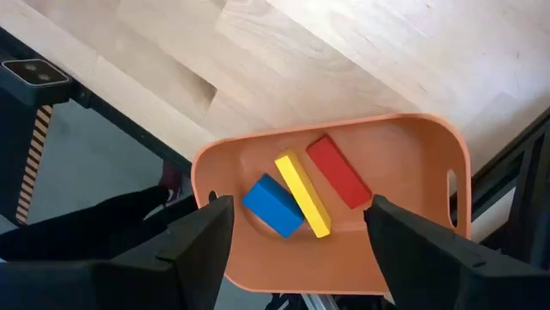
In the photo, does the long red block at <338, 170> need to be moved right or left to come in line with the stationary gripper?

left

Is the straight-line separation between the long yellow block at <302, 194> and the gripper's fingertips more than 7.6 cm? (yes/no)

yes

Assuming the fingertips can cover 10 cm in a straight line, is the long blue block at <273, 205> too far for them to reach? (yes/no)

yes

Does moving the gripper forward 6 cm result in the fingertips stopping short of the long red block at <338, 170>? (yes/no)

yes

